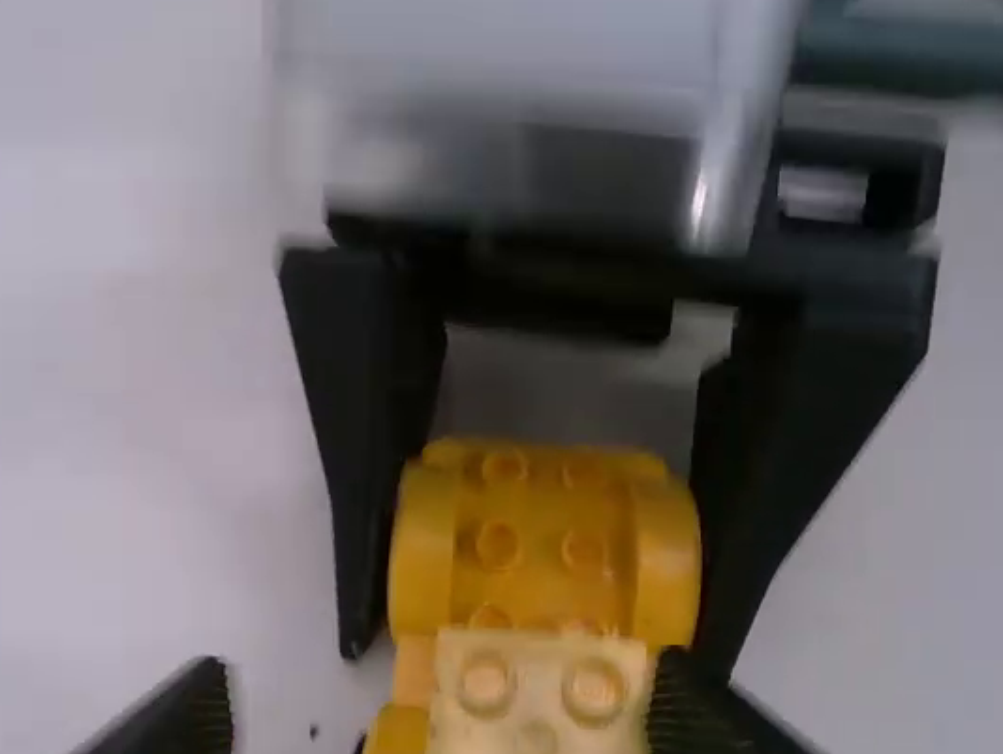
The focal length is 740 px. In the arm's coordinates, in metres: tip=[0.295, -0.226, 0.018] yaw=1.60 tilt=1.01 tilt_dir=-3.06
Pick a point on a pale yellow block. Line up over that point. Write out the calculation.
Pale yellow block: pixel (536, 743)
Spot straight below the gripper: (451, 715)
Offset right in the picture ≈ 0.012 m
Offset up in the picture ≈ -0.004 m
Picture right, in the arm's axes = (cos(yaw), sin(yaw)) = (cos(1.60), sin(1.60)) = (-0.029, 1.000)
Picture up, in the arm's axes = (-sin(yaw), cos(yaw)) = (-1.000, -0.029)
Move = offset right * picture right + offset up * picture up = 0.012 * (-0.029, 1.000) + (-0.004) * (-1.000, -0.029) = (0.004, 0.012) m
Goal = tip + move = (0.295, -0.226) + (0.004, 0.012) = (0.299, -0.214) m
Distance to move = sqrt(0.004^2 + 0.012^2) = 0.013 m
Already lined up (within 0.02 m)? 0.013 < 0.02, so yes
